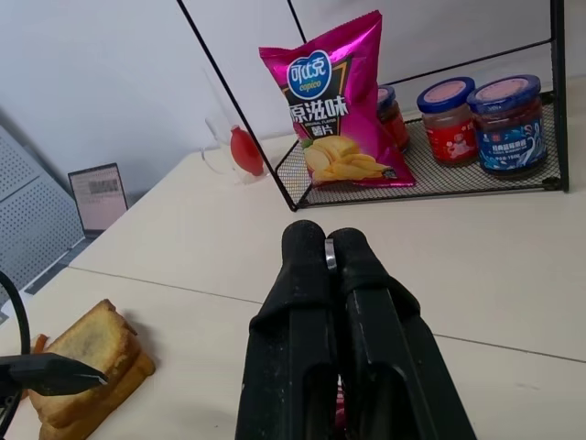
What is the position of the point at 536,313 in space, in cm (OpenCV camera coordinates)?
(16.6, 6.3, 24.1)

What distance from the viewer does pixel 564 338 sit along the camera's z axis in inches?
8.72

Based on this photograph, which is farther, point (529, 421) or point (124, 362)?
point (124, 362)

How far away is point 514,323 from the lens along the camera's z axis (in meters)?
0.24

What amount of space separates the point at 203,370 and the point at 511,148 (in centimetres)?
34.1

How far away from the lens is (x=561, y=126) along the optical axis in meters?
0.27

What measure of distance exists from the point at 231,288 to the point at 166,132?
615 millimetres

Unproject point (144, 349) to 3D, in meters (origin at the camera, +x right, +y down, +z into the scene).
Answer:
(-0.155, 0.138, 0.383)

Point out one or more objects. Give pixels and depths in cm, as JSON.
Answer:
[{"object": "pink chip bag", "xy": [340, 105], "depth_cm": 35.8}]

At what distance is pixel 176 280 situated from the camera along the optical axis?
1.519 feet

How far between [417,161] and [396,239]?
13.3 cm

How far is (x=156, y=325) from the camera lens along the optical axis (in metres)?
0.41

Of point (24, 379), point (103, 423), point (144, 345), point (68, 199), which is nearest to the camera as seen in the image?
point (24, 379)

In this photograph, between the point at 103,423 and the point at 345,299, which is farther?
the point at 103,423

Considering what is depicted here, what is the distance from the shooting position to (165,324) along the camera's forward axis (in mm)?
401

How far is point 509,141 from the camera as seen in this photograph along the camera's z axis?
317 millimetres

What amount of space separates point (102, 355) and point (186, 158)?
62.1cm

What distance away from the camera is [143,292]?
1.559 feet
